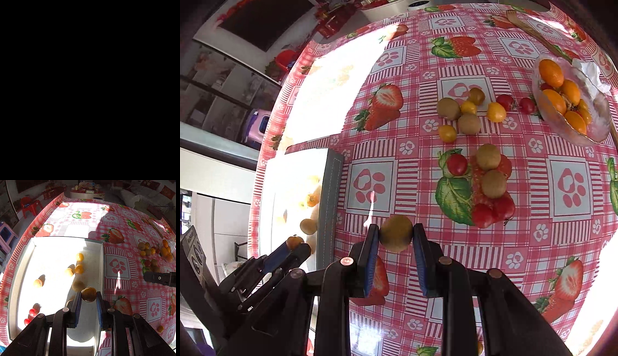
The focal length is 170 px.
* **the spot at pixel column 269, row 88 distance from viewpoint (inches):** 51.0
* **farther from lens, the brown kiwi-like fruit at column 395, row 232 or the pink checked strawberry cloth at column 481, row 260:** pink checked strawberry cloth
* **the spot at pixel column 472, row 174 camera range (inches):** 6.3
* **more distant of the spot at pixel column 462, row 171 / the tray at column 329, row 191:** tray at column 329, row 191
